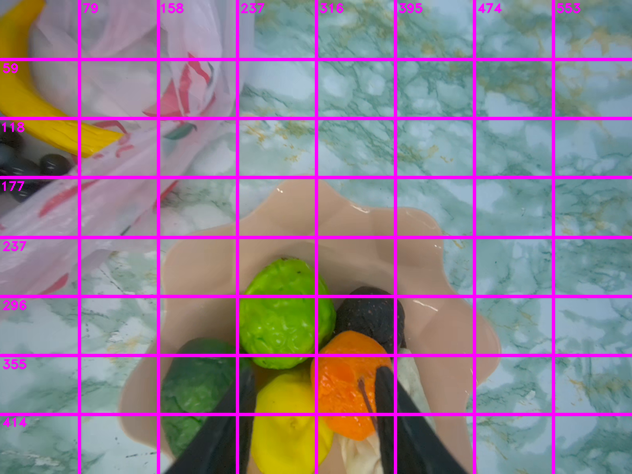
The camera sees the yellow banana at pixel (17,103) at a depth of 20.3 cm.
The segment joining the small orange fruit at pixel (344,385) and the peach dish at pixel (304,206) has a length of 11.5 cm.
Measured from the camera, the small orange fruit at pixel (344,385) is 14.8 cm away.
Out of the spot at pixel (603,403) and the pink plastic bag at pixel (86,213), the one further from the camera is the spot at pixel (603,403).
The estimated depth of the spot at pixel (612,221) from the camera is 28.2 cm.
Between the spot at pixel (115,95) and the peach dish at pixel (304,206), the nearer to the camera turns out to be the peach dish at pixel (304,206).
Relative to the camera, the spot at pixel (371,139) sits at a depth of 26.1 cm.
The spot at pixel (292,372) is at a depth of 18.9 cm.
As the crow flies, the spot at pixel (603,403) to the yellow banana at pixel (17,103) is 58.2 cm.
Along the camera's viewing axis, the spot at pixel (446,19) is 27.8 cm out.
